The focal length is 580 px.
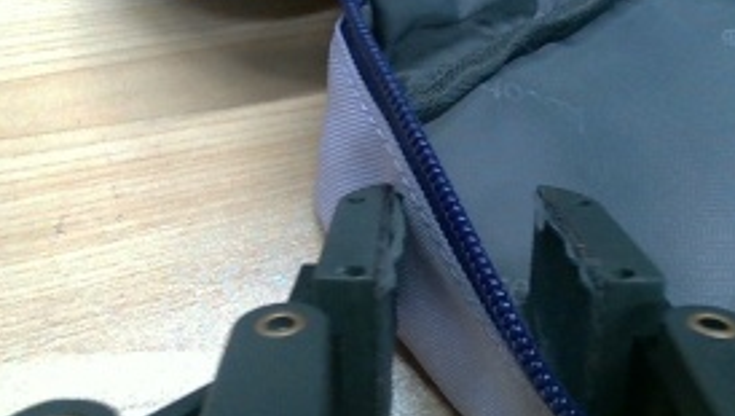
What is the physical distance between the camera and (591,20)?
0.157m

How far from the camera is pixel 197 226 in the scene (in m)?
0.124

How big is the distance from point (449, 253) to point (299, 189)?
0.054m

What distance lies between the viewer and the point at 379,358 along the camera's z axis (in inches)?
2.89

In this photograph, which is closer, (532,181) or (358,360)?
(358,360)

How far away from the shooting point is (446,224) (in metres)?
0.085

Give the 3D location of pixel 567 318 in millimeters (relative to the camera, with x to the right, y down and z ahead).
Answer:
(28, 16, 80)

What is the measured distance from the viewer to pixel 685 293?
0.110m

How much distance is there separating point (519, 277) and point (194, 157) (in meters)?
0.075

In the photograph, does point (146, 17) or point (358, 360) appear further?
point (146, 17)

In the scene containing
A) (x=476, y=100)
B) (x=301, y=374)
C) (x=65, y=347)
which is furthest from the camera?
(x=476, y=100)

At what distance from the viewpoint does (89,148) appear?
0.433ft

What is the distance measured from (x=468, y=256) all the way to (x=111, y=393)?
70mm

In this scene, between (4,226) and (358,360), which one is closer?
(358,360)

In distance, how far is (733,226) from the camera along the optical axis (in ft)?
0.397

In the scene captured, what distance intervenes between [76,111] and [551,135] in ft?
0.345

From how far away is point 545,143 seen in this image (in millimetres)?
126

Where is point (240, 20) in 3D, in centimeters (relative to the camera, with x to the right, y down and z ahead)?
(-3.2, -4.7, 15.4)

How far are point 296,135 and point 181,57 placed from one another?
0.035 m

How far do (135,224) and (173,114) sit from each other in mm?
28

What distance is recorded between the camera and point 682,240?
0.118 m

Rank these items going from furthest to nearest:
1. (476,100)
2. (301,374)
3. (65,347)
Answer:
(476,100) > (65,347) > (301,374)

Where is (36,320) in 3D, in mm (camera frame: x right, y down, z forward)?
(-61, 21, 113)
